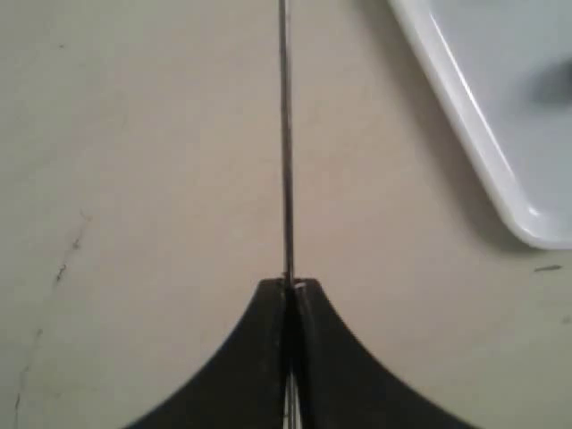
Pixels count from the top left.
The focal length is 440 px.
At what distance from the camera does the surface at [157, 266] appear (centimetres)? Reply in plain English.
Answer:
About 29.1 cm.
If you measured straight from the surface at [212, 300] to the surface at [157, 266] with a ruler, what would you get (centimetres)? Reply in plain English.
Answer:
roughly 4.2 cm
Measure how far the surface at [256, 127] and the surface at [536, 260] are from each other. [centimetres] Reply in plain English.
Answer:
Approximately 17.7 cm.
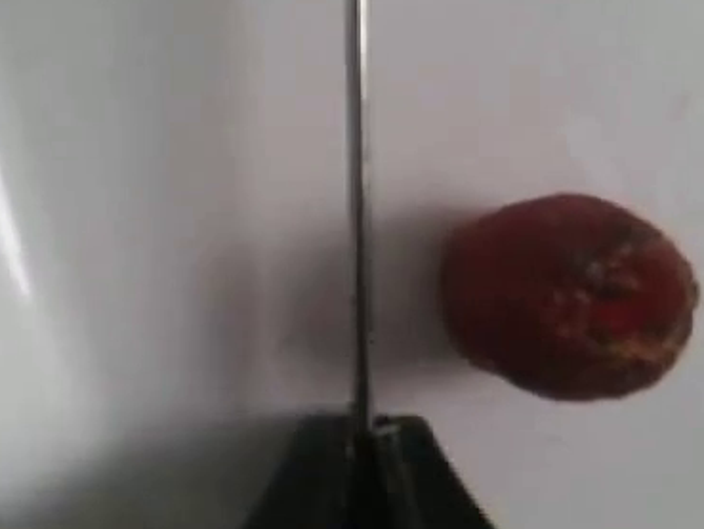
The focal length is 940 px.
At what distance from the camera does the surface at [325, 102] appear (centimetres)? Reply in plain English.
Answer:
About 11.1 cm.
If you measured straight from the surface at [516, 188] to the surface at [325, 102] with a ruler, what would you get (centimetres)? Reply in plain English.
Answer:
roughly 2.8 cm
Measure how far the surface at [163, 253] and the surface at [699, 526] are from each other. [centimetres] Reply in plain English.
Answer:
Approximately 9.1 cm.
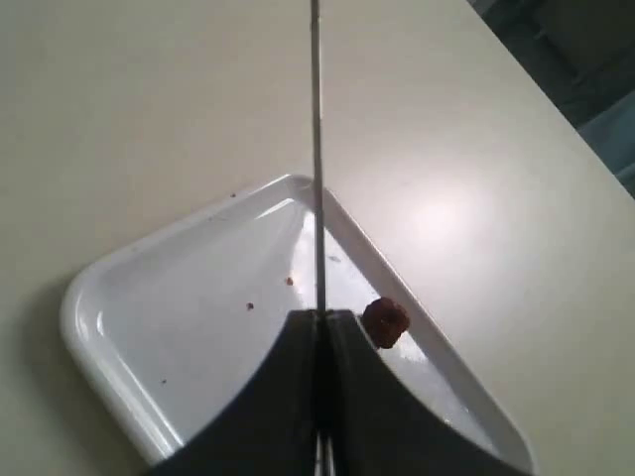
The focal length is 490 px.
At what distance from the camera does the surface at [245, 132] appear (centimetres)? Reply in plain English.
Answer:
About 33.1 cm.
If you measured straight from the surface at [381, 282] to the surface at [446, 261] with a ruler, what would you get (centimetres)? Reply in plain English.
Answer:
roughly 8.9 cm
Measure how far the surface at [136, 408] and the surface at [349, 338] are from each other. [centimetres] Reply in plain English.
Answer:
Approximately 14.0 cm.
